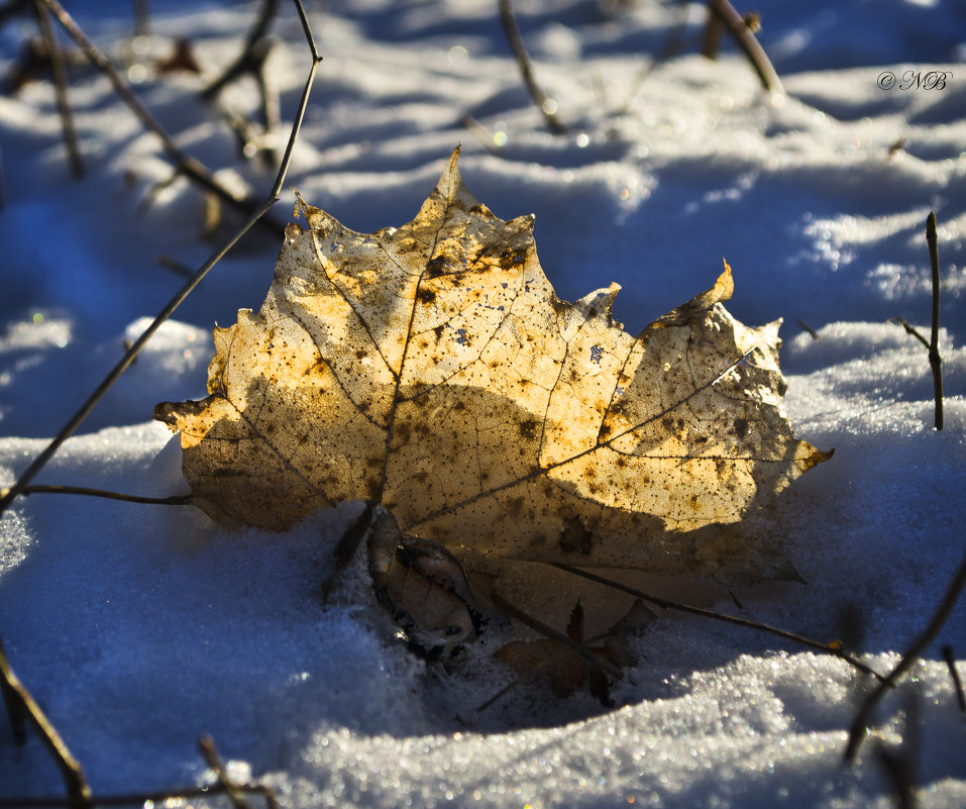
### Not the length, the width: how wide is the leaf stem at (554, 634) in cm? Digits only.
0.2

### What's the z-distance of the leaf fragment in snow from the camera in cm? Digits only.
22.8

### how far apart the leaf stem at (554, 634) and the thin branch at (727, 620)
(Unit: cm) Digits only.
3.2

